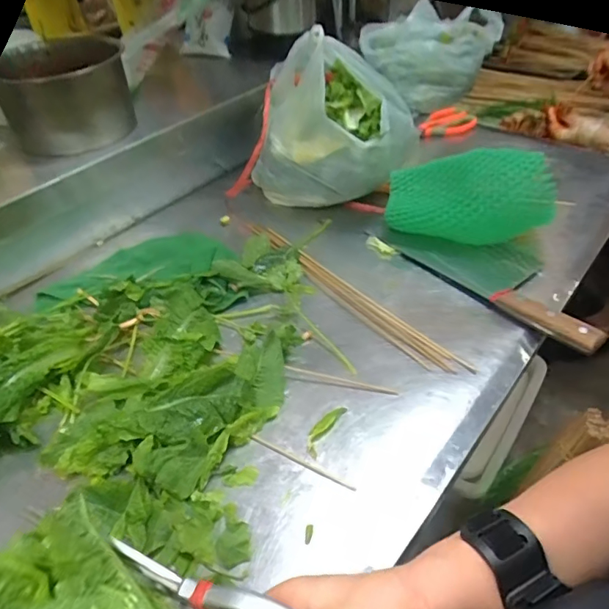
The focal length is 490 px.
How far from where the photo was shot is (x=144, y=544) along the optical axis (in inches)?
15.92

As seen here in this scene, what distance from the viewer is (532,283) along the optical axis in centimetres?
61.0

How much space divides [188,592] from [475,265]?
22.09 inches

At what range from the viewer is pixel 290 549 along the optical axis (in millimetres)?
405

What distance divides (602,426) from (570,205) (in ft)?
1.18

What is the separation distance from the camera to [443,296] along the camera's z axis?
614 mm

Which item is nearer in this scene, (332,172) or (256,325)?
(256,325)

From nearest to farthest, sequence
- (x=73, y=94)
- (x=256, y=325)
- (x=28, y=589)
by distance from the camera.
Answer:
(x=28, y=589)
(x=256, y=325)
(x=73, y=94)

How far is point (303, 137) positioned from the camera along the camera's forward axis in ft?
2.40

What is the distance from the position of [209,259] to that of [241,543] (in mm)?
390

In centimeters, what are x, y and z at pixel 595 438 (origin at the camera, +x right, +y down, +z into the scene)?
(45.9, 21.1, 77.0)

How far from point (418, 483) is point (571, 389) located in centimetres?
99.5

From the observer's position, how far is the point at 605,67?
86.1cm

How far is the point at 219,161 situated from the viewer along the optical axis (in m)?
0.92

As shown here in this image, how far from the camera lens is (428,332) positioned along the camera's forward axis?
0.57m

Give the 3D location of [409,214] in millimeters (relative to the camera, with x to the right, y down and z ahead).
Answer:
(147, -127, 688)

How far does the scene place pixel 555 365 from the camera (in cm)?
122.7

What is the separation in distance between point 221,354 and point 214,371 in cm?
8.8

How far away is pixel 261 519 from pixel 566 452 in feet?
1.94

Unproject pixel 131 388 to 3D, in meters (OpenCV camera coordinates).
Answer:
(-0.177, 0.086, 0.499)

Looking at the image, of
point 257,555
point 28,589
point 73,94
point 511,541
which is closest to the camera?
point 28,589

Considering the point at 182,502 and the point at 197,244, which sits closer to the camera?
the point at 182,502

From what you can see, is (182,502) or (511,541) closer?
(511,541)
